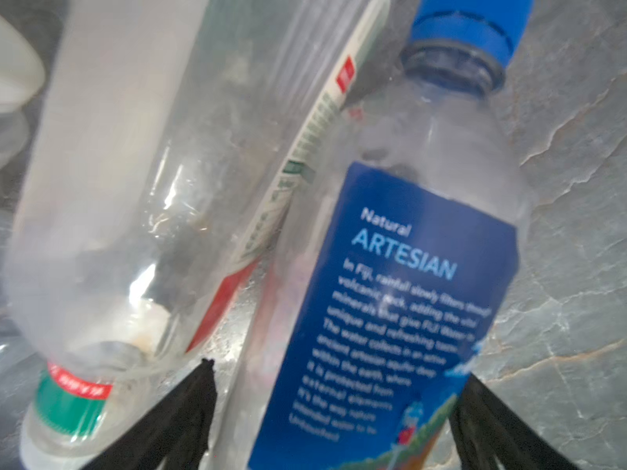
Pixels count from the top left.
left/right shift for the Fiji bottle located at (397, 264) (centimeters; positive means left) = -1.6
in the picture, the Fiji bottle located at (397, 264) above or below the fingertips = above
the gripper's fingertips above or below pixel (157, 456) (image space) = above
